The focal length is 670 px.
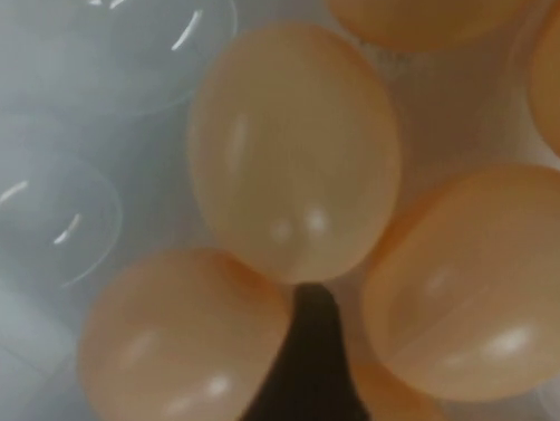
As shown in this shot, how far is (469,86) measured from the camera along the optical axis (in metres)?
0.165

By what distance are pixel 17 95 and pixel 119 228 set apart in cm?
4.6

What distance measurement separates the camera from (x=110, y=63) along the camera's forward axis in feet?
0.578

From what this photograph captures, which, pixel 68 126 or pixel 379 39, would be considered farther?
pixel 68 126

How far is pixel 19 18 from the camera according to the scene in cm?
17.7

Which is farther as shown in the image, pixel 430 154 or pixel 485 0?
pixel 430 154

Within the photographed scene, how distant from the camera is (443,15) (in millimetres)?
133

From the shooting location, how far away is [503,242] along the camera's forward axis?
126 millimetres

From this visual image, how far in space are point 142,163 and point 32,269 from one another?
45 millimetres

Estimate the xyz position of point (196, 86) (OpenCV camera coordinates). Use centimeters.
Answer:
(-2.2, -3.2, 17.5)

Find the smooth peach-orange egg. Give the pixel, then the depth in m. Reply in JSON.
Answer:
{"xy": [295, 151], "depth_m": 0.135}

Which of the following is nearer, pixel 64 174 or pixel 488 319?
pixel 488 319

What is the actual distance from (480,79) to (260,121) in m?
0.060

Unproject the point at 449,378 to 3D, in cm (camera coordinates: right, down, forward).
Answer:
(3.2, 3.2, 13.1)

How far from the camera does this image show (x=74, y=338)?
19.2cm

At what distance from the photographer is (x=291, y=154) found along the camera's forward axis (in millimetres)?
135

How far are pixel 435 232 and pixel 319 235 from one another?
22 millimetres

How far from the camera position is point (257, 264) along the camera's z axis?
14.3 cm
